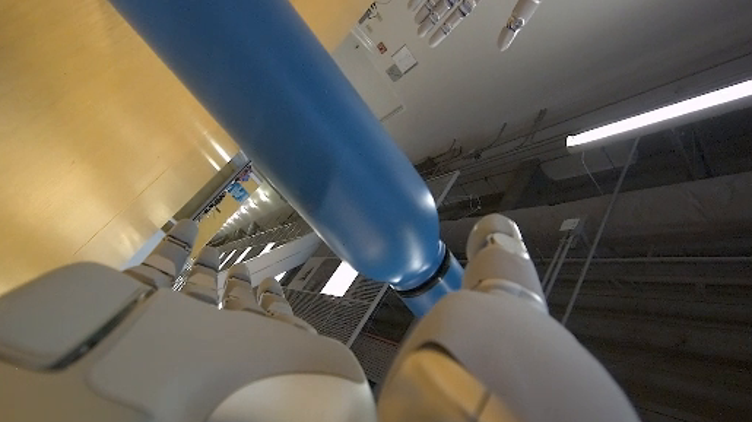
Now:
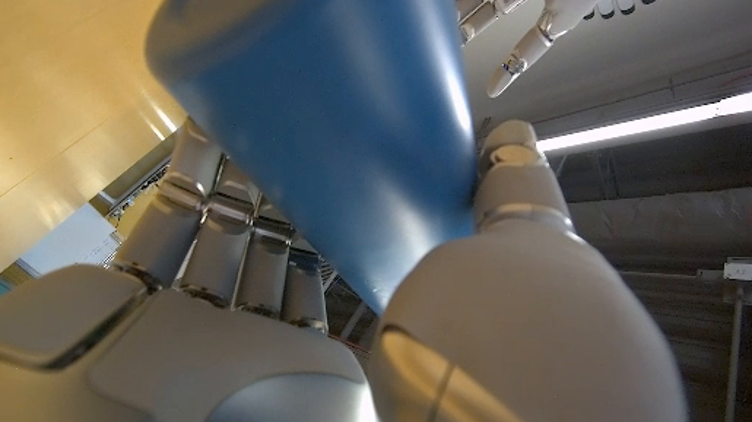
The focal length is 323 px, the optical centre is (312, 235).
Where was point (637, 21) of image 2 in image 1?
out of view
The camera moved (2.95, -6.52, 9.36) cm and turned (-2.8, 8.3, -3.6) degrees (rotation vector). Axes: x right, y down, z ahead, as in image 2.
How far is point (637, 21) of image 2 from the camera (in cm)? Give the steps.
Same point in image 1: out of view, so can't triangulate
Depth ≈ 305.3 cm
